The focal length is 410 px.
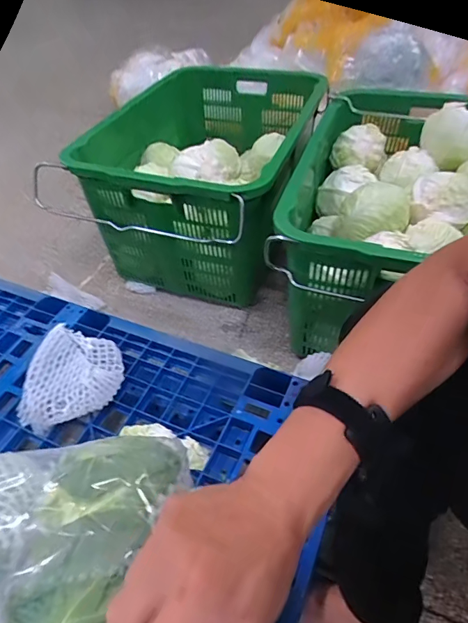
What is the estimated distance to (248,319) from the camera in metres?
1.019

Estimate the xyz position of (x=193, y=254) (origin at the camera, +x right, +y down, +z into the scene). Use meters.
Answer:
(-0.093, -0.131, 0.945)

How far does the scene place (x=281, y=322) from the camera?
3.271 ft

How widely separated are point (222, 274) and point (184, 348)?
0.252 m

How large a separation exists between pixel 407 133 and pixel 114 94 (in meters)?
1.595

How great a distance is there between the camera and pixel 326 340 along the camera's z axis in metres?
0.850

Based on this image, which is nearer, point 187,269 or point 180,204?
point 180,204

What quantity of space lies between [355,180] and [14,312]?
0.802 m

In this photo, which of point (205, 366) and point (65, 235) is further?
point (65, 235)

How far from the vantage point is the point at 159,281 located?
1082 mm

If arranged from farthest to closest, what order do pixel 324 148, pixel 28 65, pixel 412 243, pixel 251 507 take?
pixel 28 65 > pixel 324 148 > pixel 412 243 > pixel 251 507

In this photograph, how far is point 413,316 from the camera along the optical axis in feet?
1.107

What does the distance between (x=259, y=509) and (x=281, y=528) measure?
0.059 ft

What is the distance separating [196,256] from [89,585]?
711 mm

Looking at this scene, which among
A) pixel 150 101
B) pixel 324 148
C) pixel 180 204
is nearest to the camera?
pixel 180 204

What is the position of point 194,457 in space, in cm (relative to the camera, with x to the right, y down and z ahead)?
(-6.1, 22.6, 63.9)

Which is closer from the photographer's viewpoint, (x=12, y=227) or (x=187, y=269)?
(x=187, y=269)

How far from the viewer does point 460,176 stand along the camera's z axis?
31.72 inches

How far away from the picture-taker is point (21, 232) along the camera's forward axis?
1292 millimetres

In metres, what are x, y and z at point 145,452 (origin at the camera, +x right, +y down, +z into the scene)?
(-0.089, 0.141, 0.412)

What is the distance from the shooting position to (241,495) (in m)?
0.283

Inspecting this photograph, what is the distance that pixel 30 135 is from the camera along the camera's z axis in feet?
6.210

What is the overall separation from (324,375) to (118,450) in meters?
0.225
